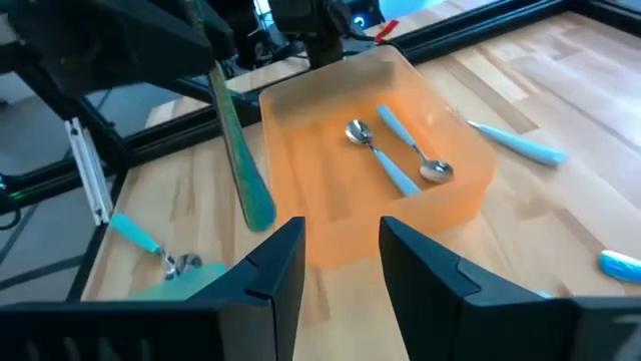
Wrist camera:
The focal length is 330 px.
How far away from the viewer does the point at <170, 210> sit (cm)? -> 42.4 cm
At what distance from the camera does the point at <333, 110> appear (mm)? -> 465 mm
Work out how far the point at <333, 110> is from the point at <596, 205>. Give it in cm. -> 31.2 cm
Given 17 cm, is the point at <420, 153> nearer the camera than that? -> no
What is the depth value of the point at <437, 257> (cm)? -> 7.6 cm
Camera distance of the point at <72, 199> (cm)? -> 50.1 cm
